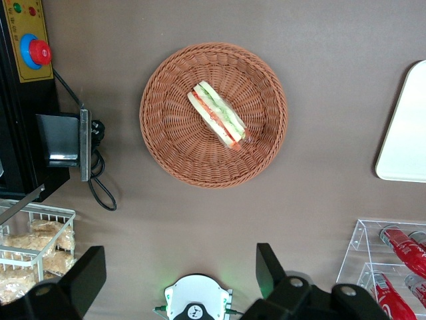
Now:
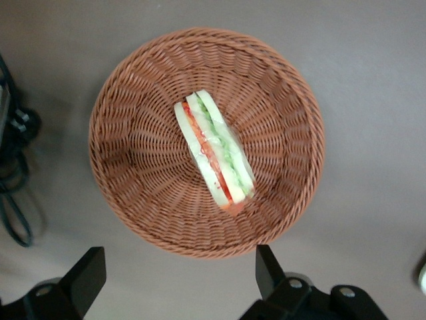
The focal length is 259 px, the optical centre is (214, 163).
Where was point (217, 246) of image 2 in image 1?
[235, 177]
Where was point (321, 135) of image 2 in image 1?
[281, 91]
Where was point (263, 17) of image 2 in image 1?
[229, 24]
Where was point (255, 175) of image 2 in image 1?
[248, 126]
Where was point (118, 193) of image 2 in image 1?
[166, 158]
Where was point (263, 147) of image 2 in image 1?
[249, 107]
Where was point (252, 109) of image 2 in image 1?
[236, 84]
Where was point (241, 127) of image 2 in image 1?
[232, 97]
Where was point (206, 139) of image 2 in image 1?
[211, 110]
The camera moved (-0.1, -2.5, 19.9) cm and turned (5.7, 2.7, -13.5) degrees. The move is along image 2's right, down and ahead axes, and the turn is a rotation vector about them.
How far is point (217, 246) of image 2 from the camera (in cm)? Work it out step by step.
Match in image 1: (235, 177)
Lens distortion: small
Corrected for the turn = (235, 177) rotated by (-5.7, -2.7, 13.5) degrees = (216, 206)
Shift in y = 206 - 246 = -40 px
Pixels from centre = 206 - 163 = 43 px
Depth = (focal length * move down - pixels from centre * move ahead) / shift = (259 * (-2.5) - 43 * 19.9) / (-40) = (-647.5 - 855.7) / (-40) = -1503.2 / (-40) = 37.6 cm
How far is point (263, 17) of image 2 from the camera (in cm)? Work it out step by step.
Match in image 1: (229, 24)
Lens distortion: small
Corrected for the turn = (229, 24) rotated by (-5.7, -2.7, 13.5) degrees = (244, 61)
Shift in y = 61 - 17 = 44 px
Pixels from centre = 61 - 163 = -102 px
Depth = (focal length * move down - pixels from centre * move ahead) / shift = (259 * (-2.5) - (-102) * 19.9) / 44 = (-647.5 - (-2029.8)) / 44 = 1382.3 / 44 = 31.4 cm
